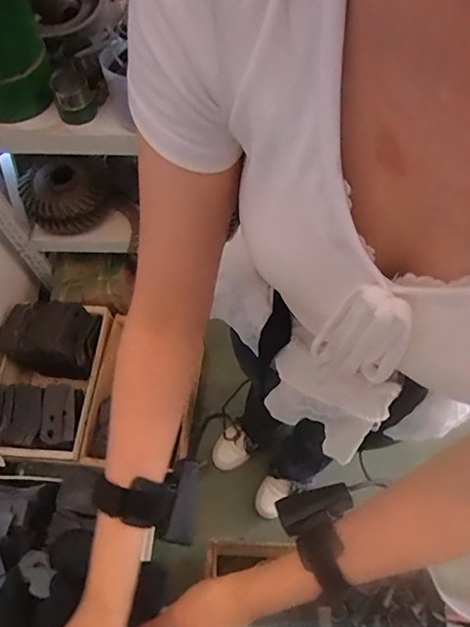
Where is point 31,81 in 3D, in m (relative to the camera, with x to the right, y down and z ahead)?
(-0.342, -0.391, 0.780)

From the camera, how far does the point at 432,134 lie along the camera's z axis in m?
0.184

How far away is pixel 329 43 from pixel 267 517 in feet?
3.916

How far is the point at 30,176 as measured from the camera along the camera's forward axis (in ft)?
3.586

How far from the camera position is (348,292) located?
25.2 cm

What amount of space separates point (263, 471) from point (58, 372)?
0.608 m

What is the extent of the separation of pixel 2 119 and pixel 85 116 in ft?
0.456

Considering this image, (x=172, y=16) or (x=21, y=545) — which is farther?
(x=21, y=545)

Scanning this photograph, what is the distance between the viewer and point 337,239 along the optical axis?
9.22 inches

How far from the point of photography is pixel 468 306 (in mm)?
220

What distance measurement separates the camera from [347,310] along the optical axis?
10.26 inches

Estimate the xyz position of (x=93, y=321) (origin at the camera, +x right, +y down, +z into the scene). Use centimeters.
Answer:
(-37.4, 2.2, 123.1)

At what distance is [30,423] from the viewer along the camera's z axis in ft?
3.507

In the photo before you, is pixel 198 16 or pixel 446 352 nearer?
pixel 198 16

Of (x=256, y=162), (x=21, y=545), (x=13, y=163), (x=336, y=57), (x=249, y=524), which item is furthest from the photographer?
(x=249, y=524)

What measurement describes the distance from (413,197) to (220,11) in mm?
114

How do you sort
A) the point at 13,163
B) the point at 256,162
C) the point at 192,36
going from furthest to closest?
1. the point at 13,163
2. the point at 256,162
3. the point at 192,36

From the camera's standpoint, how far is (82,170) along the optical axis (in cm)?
111.3

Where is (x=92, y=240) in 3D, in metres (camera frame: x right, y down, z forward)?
(-0.353, -0.181, 1.155)

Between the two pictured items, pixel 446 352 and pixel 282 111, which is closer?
pixel 282 111

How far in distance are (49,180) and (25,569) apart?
0.812 metres

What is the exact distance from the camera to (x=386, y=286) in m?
0.235

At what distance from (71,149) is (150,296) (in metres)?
0.629
